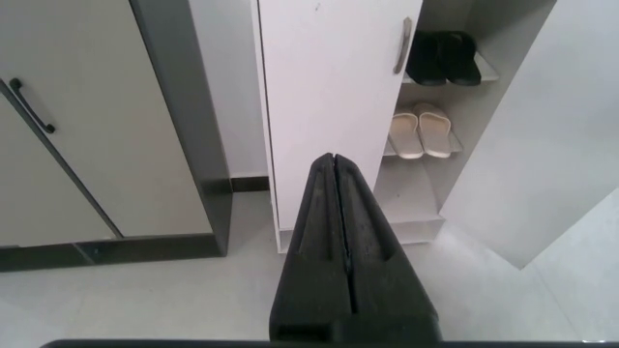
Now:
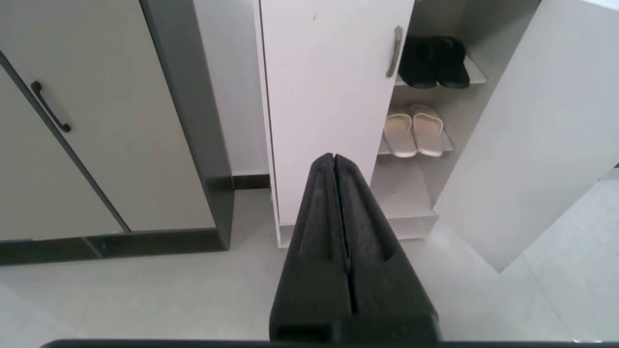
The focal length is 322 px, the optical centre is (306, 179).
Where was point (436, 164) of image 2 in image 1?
[443, 166]
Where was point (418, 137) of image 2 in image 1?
[424, 138]
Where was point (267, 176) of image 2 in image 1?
[266, 178]
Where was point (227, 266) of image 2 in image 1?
[225, 272]
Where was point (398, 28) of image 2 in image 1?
[408, 20]
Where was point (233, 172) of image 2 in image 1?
[231, 174]
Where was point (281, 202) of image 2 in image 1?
[281, 205]
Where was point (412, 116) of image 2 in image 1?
[418, 115]
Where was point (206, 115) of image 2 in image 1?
[202, 115]
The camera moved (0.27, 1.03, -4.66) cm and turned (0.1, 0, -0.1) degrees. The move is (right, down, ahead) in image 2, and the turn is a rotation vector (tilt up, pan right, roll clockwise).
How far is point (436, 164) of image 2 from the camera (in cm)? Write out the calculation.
Same point in image 1: (443, 166)
Lens distortion: small
Corrected for the turn = (443, 166) rotated by (-0.1, 0, 0.1) degrees = (443, 167)
Shift in x = 443 - 436 = 7 px, too small to triangulate
Estimated depth: about 108.7 cm
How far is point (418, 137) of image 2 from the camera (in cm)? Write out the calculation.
Same point in image 1: (424, 138)
Lens distortion: small
Corrected for the turn = (424, 138) rotated by (-0.1, 0, 0.1) degrees = (424, 139)
Shift in x = 424 - 418 = 6 px, too small to triangulate
Estimated depth: about 99.6 cm
